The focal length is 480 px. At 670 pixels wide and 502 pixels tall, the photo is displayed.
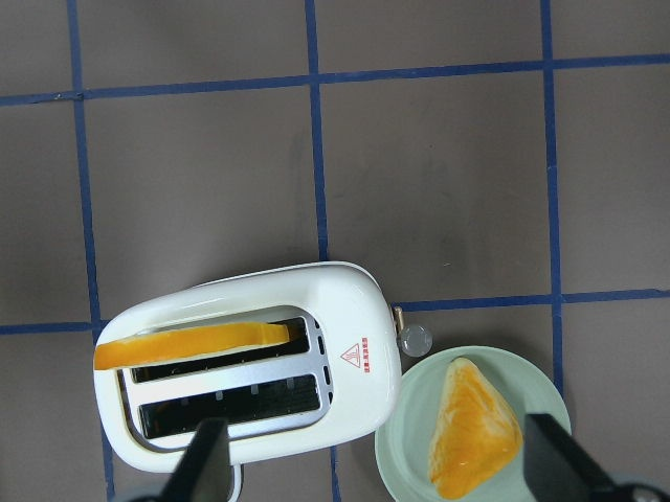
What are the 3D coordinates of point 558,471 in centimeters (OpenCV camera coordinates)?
(5.5, 5.7, 12.3)

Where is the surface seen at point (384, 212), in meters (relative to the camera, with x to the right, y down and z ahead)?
(0.045, -0.036, 0.503)

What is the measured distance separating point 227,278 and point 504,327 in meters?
0.29

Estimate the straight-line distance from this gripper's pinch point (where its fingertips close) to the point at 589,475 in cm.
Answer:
6.8

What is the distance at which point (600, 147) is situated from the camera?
49.7 cm

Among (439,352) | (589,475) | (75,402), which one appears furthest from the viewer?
(75,402)

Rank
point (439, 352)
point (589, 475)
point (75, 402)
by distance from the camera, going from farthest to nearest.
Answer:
point (75, 402)
point (439, 352)
point (589, 475)

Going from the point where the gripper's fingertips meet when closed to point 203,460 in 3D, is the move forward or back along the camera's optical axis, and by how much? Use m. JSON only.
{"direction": "back", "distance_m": 0.042}

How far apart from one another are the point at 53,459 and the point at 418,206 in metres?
0.48

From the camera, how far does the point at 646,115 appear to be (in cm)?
49.4

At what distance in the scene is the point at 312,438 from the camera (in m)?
0.34

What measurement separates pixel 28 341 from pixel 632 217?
0.65 metres

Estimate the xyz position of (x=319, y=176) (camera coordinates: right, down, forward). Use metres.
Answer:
(-0.022, -0.074, 0.500)

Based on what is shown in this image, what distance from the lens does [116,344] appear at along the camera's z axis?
28.3 centimetres

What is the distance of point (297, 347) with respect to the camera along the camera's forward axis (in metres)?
0.36

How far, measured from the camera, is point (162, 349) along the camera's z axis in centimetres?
28.2

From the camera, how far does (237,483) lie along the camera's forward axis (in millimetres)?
517

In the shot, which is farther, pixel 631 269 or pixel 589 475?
pixel 631 269

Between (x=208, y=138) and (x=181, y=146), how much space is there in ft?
0.10

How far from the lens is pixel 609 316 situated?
0.51 meters

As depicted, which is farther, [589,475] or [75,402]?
[75,402]

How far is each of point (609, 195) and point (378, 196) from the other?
0.24 metres

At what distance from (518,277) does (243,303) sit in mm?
301

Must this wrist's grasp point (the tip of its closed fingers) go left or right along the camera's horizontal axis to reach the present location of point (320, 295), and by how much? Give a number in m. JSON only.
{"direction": "left", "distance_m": 0.025}

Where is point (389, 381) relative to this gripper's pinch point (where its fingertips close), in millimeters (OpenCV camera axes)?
(24, 35, 185)

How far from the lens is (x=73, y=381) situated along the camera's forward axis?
516mm
